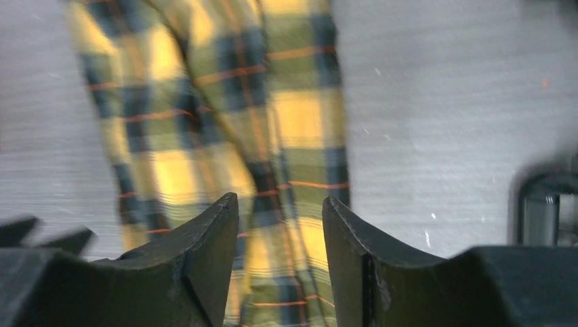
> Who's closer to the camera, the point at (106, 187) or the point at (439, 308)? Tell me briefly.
The point at (439, 308) is closer.
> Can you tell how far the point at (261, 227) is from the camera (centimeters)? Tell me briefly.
Depth: 32.7 centimeters.
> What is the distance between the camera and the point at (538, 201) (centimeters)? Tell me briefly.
It's roughly 25.1 centimeters from the lens.
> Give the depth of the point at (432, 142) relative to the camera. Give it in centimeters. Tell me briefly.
It's roughly 28.3 centimeters from the lens.
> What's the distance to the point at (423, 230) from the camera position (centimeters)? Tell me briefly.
29.9 centimeters.
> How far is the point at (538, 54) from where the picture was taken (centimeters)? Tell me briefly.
Close to 25.1 centimeters.
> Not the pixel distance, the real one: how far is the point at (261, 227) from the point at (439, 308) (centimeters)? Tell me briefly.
Roughly 29.1 centimeters in a straight line.
